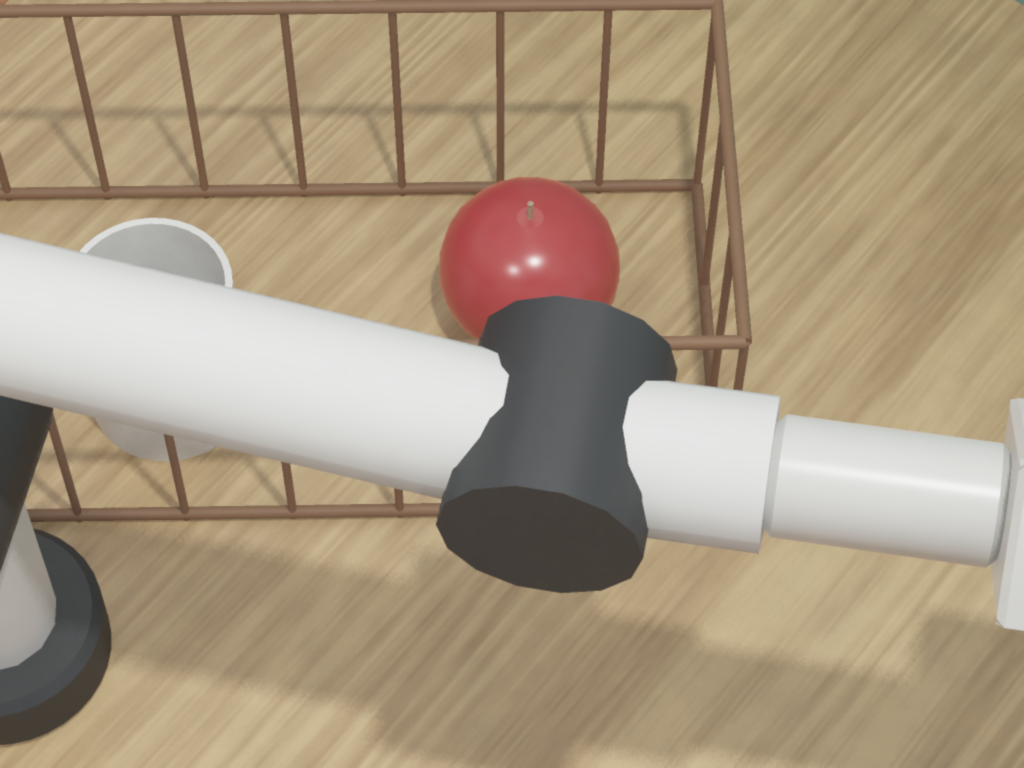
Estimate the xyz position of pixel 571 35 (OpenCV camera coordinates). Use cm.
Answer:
(3.0, -17.4, 122.6)

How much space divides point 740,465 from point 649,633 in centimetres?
28.0

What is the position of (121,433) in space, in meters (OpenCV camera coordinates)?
(-0.172, 0.022, 1.082)

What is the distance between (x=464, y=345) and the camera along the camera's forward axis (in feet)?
2.64

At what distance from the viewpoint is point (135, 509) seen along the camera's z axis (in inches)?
42.20

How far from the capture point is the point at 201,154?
114.3 cm

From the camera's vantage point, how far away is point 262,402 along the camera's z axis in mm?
788

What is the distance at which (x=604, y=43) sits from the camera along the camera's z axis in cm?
108.1

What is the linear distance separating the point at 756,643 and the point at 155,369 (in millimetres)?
357

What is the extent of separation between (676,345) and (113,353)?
0.26 m

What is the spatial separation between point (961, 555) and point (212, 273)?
0.41m

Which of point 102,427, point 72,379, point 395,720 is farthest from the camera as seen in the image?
point 102,427

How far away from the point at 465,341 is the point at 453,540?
6.84 inches

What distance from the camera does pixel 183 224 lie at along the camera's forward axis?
1.06m

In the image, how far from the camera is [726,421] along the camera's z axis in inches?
30.94

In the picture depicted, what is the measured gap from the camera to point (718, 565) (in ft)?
3.50

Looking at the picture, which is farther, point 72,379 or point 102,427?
point 102,427

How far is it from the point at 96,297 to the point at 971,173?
0.53m

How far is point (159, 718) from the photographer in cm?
102.6

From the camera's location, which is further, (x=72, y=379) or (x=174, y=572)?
(x=174, y=572)

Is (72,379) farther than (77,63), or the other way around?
(77,63)

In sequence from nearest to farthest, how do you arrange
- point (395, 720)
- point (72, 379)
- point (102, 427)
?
point (72, 379) → point (395, 720) → point (102, 427)

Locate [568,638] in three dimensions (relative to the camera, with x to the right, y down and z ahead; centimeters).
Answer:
(2.4, 10.8, 104.6)
